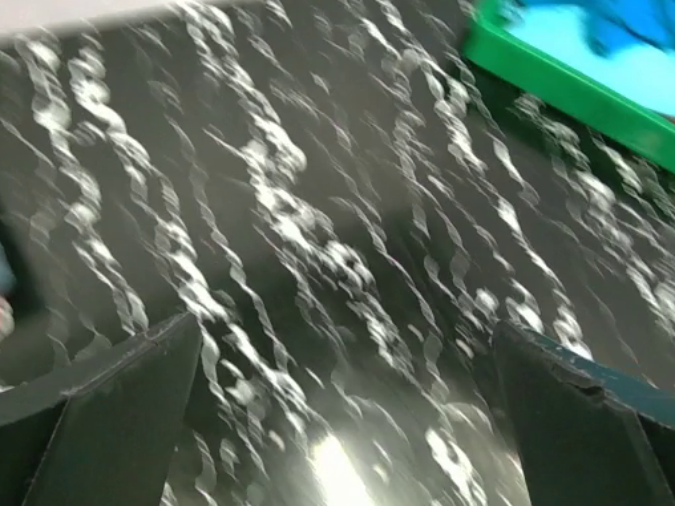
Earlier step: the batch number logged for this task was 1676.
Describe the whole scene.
A glossy black surface with white veins running diagonally fills most of the view, and a bright light reflects off it near the bottom. Two dark gripper fingers reach in from the lower left and lower right. A green-edged container with something blue in it is partly visible at the upper right, and part of a dark object shows at the left edge.
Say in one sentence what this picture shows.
It shows a dark, shiny surface with white marble-like streaks, seen between two dark gripper fingers, with part of a green-rimmed container in a corner.
Measured from the camera, is the point at <24, 422> farther than the green tray at <615, 132>? Return JSON.
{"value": false}
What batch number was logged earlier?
The batch number logged was 1676.
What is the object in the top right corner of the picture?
A green-rimmed tray with blue contents
